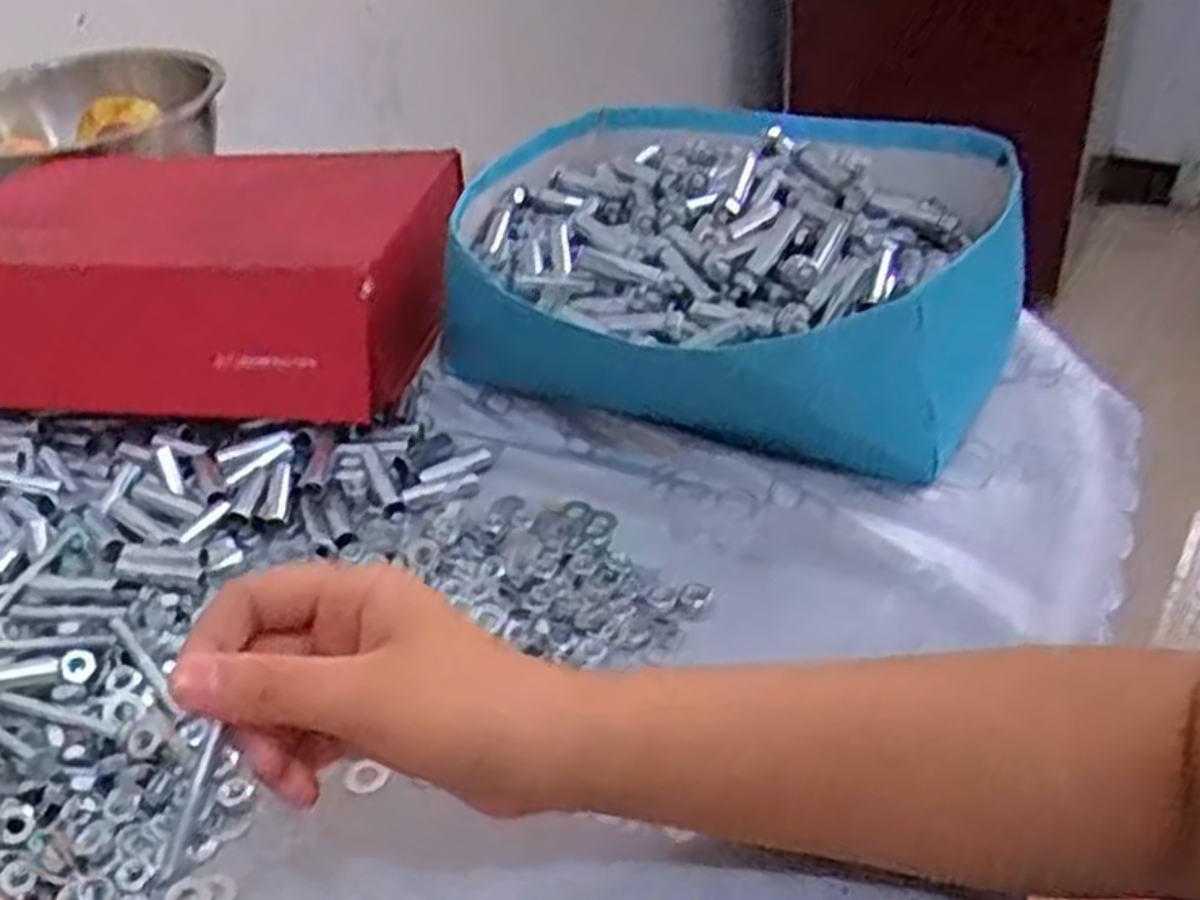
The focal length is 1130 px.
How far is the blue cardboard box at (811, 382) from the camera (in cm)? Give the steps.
Endpoints: (445, 260), (1024, 304)
Physical size ≈ 32.1 cm
Size in the image = √((1024 - 445)² + (304 - 260)²) = 581 px
Depth = focal length × physical size / size in the image = 1130 × 32.1 / 581 = 62.4 cm
